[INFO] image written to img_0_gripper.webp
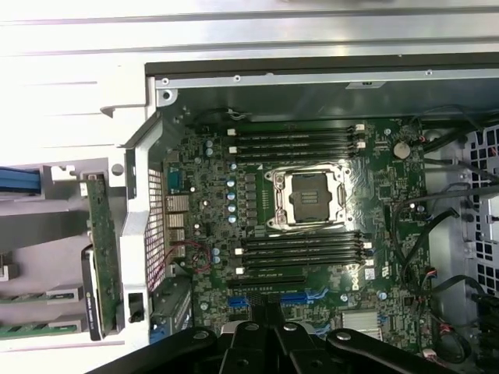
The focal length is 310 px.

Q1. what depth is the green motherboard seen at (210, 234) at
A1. That's 0.355 metres.

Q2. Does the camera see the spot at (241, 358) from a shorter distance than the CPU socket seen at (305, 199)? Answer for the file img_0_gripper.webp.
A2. yes

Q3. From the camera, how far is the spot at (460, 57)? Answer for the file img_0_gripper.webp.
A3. Roughly 0.217 metres.

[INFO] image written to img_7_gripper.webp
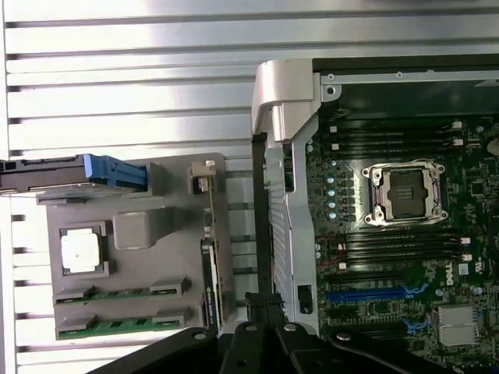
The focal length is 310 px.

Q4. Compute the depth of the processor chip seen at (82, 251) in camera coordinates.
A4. Around 0.353 metres.

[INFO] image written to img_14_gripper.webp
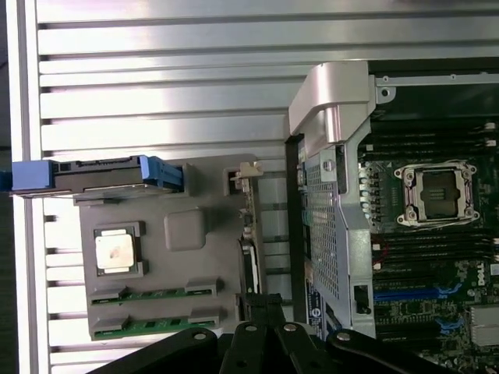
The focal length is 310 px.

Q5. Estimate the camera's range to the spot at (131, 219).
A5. It's 0.368 metres away.

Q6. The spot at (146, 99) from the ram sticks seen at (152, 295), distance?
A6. Around 0.236 metres.

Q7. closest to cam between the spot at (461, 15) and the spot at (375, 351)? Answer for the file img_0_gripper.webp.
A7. That's the spot at (375, 351).

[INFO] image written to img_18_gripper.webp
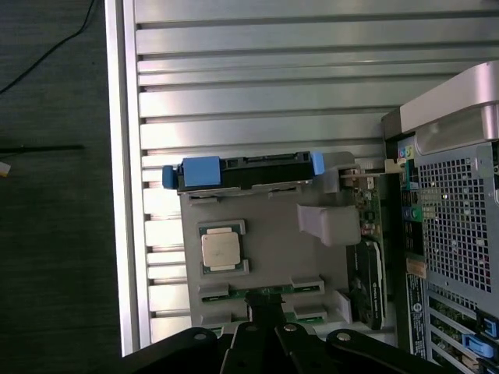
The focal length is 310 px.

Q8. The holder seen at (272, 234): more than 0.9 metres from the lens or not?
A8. no

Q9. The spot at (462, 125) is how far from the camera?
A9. It's 0.260 metres away.

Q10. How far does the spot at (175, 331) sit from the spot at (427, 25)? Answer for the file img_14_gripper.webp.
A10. That's roughly 0.491 metres.

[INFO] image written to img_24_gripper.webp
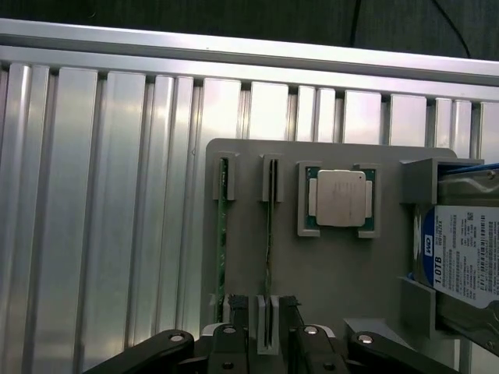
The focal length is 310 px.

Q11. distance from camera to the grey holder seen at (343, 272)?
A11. Approximately 0.246 metres.

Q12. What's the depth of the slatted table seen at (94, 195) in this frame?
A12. Estimated at 0.249 metres.

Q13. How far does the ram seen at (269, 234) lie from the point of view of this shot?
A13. 0.231 metres, roughly.

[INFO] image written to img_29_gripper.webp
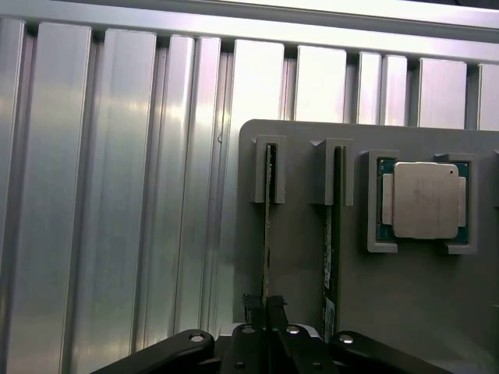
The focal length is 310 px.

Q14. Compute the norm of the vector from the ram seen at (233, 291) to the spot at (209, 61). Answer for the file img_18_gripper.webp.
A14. Looks like 0.286 metres.

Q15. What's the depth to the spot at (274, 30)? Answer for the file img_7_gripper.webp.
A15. Depth: 0.386 metres.

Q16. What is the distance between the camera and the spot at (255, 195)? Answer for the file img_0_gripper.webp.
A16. Estimated at 0.358 metres.

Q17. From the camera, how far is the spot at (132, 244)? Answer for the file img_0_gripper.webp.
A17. Estimated at 0.207 metres.

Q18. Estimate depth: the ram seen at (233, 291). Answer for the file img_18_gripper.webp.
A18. 0.364 metres or so.

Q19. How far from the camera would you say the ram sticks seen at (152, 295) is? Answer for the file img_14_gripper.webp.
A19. Approximately 0.353 metres.

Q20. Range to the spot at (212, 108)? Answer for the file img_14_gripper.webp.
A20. It's about 0.383 metres away.

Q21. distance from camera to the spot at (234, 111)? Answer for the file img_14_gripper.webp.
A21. Maybe 0.383 metres.

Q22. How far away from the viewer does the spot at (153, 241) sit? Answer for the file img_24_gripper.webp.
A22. Depth: 0.249 metres.

